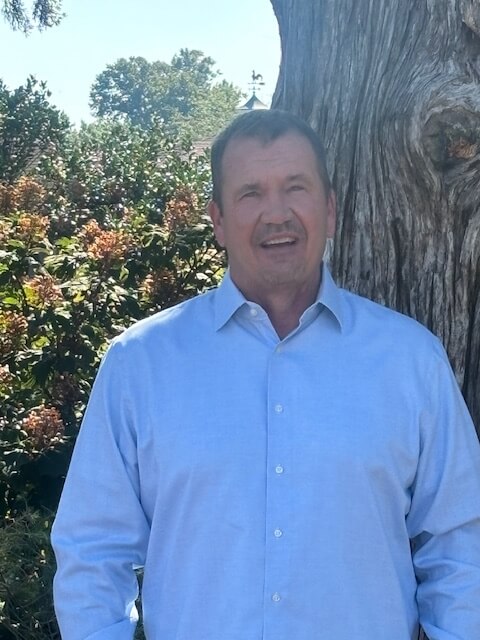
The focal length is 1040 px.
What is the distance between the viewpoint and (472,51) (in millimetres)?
2662

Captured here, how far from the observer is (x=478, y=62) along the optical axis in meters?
2.64

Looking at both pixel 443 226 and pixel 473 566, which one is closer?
pixel 473 566

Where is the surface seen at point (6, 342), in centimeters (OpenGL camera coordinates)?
(-110, -11, -489)

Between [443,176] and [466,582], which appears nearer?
[466,582]

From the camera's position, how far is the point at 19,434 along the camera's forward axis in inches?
182

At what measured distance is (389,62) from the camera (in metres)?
2.78

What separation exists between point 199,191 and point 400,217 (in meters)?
4.14

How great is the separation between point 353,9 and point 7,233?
9.69ft

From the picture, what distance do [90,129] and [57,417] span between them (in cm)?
1333

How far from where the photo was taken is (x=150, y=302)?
5336mm

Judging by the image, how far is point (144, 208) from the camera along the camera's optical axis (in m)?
6.60

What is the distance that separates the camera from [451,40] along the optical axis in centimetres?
268

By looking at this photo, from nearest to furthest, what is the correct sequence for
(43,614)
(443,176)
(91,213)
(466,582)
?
1. (466,582)
2. (443,176)
3. (43,614)
4. (91,213)

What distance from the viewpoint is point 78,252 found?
5383 mm

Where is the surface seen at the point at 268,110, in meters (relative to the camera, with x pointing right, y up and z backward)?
(0.07, 0.49, -2.46)

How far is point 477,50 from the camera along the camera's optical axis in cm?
266

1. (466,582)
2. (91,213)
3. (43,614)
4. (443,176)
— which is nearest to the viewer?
(466,582)

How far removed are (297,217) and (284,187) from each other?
8cm

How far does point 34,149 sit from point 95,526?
10.9 meters

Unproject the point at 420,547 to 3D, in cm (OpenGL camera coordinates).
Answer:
(41, -52, -236)

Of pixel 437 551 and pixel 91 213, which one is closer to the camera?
pixel 437 551

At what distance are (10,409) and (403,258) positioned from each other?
2569 mm
